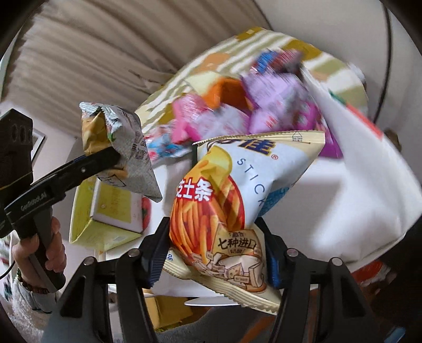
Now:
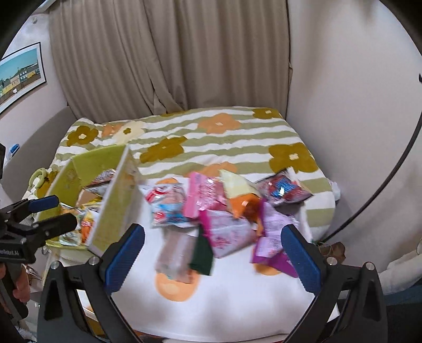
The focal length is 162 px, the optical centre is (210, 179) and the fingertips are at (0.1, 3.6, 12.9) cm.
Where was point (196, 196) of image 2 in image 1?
[180, 119]
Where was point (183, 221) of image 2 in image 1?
[180, 150]
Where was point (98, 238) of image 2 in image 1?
[103, 207]
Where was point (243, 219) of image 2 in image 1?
[227, 108]
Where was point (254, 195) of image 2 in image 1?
[229, 78]
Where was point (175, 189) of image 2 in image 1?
[162, 127]
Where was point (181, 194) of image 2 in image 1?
[170, 127]
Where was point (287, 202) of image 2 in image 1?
[279, 72]
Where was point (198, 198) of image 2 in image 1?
[182, 119]
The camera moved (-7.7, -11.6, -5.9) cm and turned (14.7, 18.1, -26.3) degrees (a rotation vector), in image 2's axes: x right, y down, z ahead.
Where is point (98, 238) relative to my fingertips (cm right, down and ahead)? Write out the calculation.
Same point in image 1: (103, 207)
Lens distortion: large, but it has little effect on this depth
With the camera's turn undone = (103, 207) rotated by (-14.7, -18.1, 26.3) degrees = (-15, 181)
Disparity in x = -15 - 98 = -113 px
Pixels from centre = -15 - 210 = -225 px
Depth = (focal length * move right - pixels from centre * move ahead) / disparity = (162 * (-7.7) - (-225) * (-5.9)) / (-113) = (-1247.4 - 1327.5) / (-113) = -2574.9 / (-113) = 22.8 cm
Right of the camera: about -20.4 cm
Down from the camera: about 10.8 cm
From the fingertips = (right, down, depth) - fingertips = (-20.4, 10.8, 22.8) - (0.1, 3.6, 12.9) = (-20.5, 7.2, 9.9) cm
Between the fingers? no
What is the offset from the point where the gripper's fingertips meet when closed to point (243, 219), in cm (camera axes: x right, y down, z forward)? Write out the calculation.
Same point in image 1: (227, 108)
Lens distortion: too large to triangulate
Depth: about 29.6 cm
Right of the camera: about 6.2 cm
Down from the camera: about 7.7 cm
From the fingertips = (right, down, depth) - fingertips = (6.2, 7.7, 29.6) - (0.1, 3.6, 12.9) = (6.1, 4.1, 16.7) cm
Between the fingers? no
